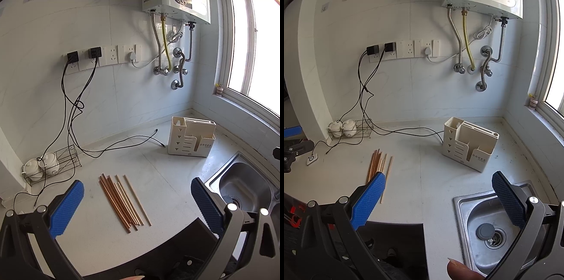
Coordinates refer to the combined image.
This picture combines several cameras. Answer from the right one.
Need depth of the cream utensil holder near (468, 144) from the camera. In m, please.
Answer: Roughly 0.541 metres.
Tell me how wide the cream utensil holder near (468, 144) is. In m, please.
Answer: About 0.212 metres, judging by the image.
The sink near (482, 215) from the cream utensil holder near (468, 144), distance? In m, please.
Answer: About 0.338 metres apart.
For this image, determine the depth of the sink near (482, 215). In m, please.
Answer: Roughly 0.499 metres from the viewpoint.
